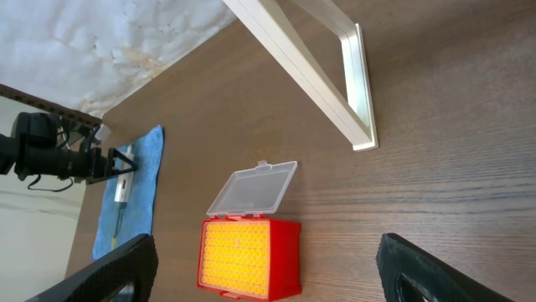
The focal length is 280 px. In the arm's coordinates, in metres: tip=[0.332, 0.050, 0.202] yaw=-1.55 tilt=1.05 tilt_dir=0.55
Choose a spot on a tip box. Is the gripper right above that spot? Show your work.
Tip box: at (252, 255)
Spot straight below the gripper: (422, 249)
Offset right in the picture: about -0.162 m
Offset up in the picture: about -0.009 m
Picture right, in the arm's axes = (cos(yaw), sin(yaw)) = (cos(-1.55), sin(-1.55)) = (0.021, -1.000)
Picture up, in the arm's axes = (-sin(yaw), cos(yaw)) = (1.000, 0.021)
Move = offset right * picture right + offset up * picture up = -0.162 * (0.021, -1.000) + (-0.009) * (1.000, 0.021) = (-0.012, 0.162) m
Target = tip + move = (0.332, 0.050) + (-0.012, 0.162) = (0.320, 0.212) m
Distance to move = sqrt((-0.012)^2 + 0.162^2) = 0.162 m
Lined up (within 0.02 m)? 0.162 >= 0.02, so no
